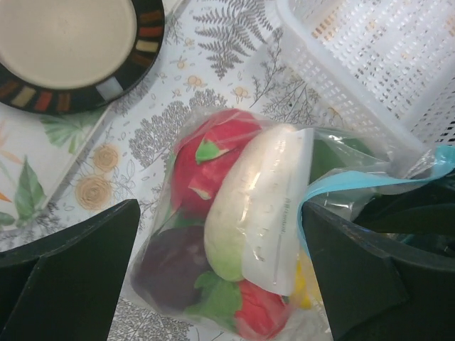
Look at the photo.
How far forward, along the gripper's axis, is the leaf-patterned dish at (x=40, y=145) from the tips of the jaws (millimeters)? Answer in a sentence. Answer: The axial distance from the jaws to the leaf-patterned dish at (x=40, y=145) is 137 millimeters.
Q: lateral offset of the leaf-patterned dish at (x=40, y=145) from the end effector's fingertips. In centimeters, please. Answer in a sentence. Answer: The side offset from the fingertips to the leaf-patterned dish at (x=40, y=145) works out to 20.2 centimeters left.
